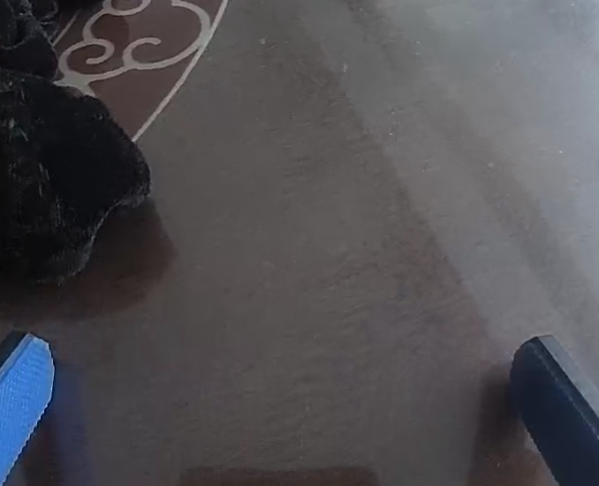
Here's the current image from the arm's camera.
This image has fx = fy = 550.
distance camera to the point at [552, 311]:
126 mm
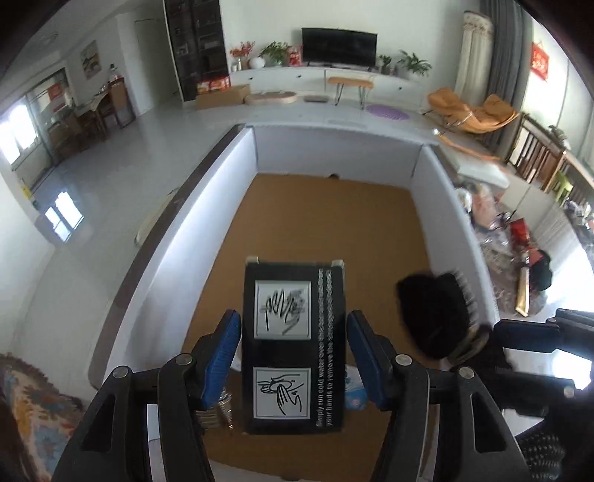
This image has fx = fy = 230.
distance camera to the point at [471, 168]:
416 mm
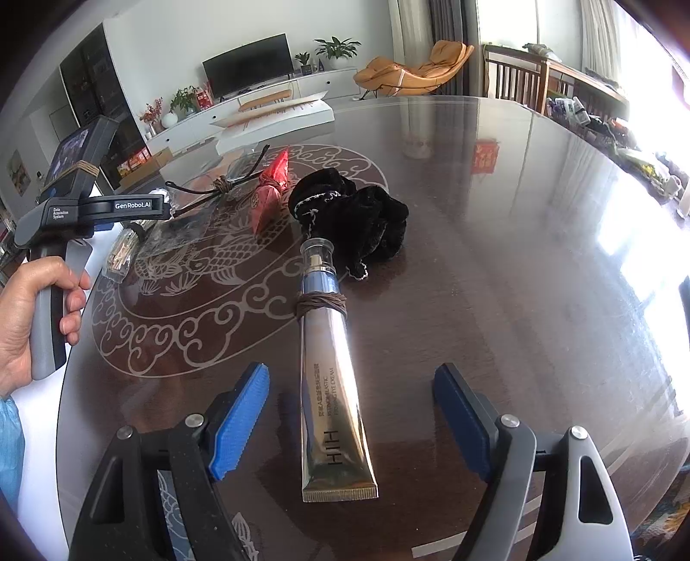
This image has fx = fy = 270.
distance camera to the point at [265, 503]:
95 mm
